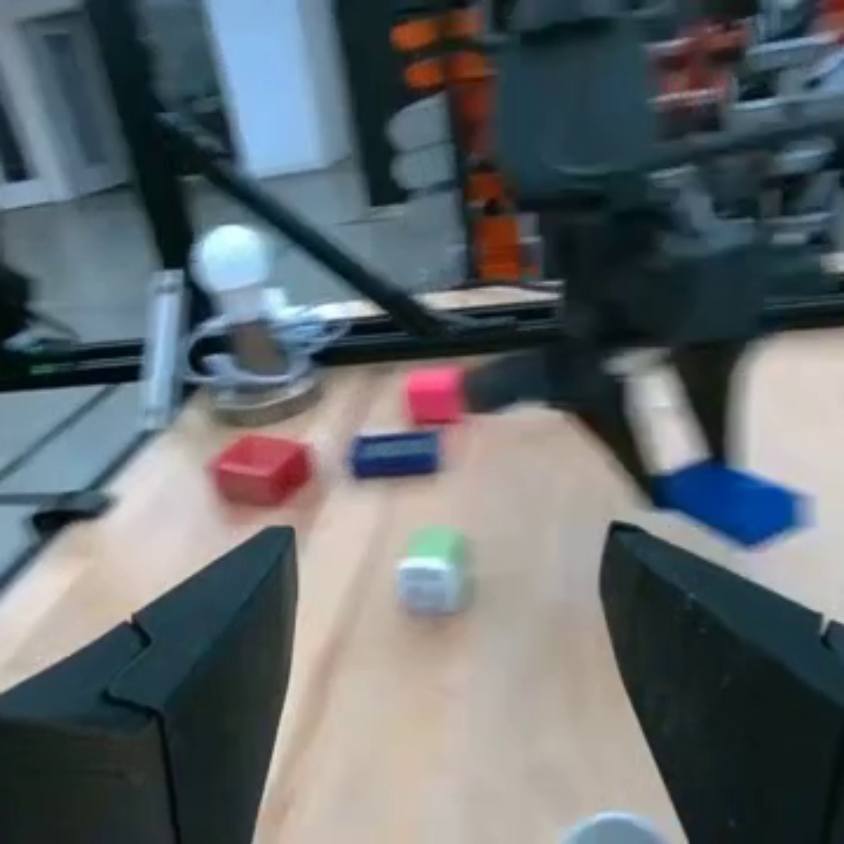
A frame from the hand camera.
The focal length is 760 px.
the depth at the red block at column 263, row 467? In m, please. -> 0.497 metres
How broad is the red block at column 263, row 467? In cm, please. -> 6.6 centimetres
